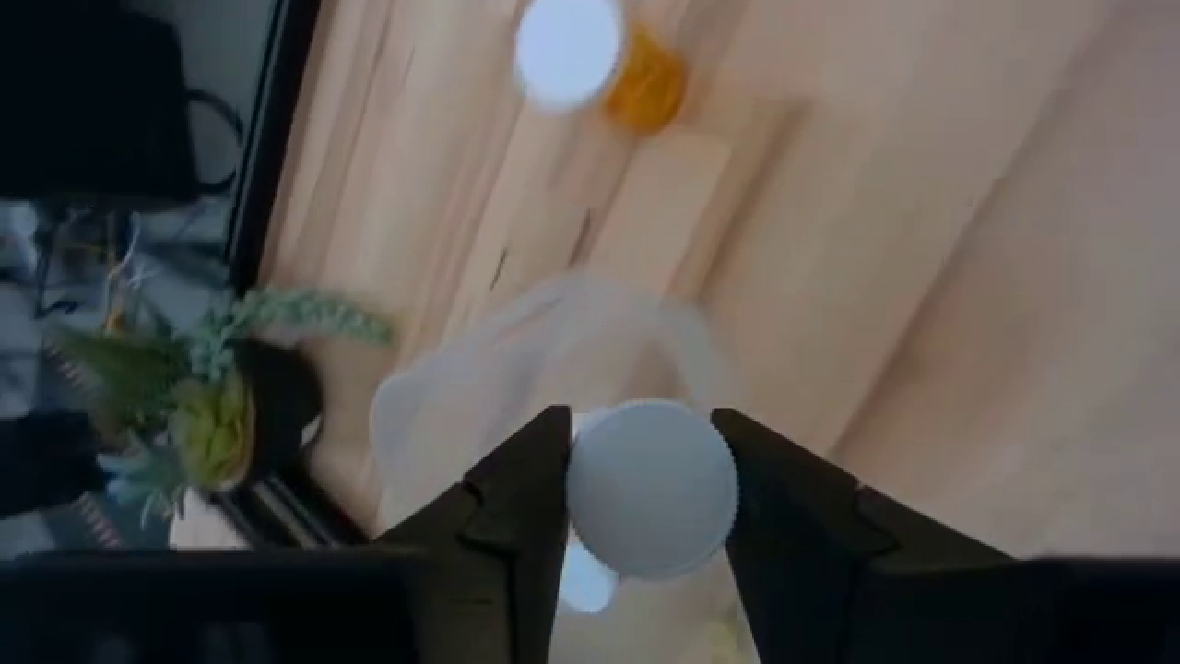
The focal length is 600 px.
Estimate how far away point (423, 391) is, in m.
0.253
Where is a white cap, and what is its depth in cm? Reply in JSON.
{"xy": [649, 489], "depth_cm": 9.3}
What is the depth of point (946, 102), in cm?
21.9
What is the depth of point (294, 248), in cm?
40.8
